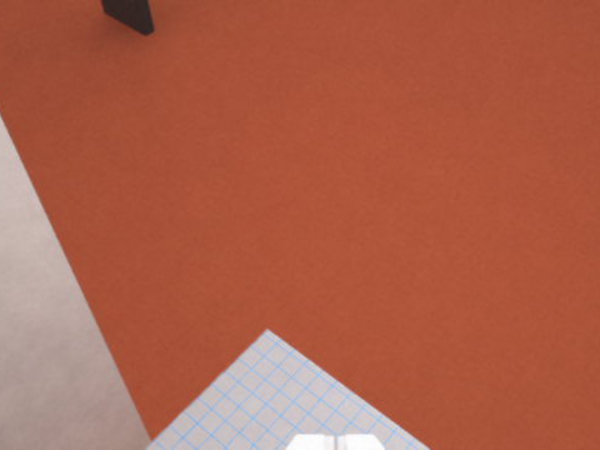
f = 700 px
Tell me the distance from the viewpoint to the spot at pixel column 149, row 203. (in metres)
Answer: It's roughly 1.74 m from the lens.
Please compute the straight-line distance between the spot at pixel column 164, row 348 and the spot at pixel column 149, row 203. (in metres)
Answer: About 0.42 m, straight-line.
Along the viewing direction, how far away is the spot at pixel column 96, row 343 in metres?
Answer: It's roughly 0.95 m from the lens.
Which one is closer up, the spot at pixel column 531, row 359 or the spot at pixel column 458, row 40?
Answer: The spot at pixel column 531, row 359, I think.
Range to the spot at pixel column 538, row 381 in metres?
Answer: 1.40 m from the camera.
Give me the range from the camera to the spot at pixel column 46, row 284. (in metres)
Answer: Roughly 0.82 m.
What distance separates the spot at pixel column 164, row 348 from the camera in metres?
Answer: It's about 1.48 m away.
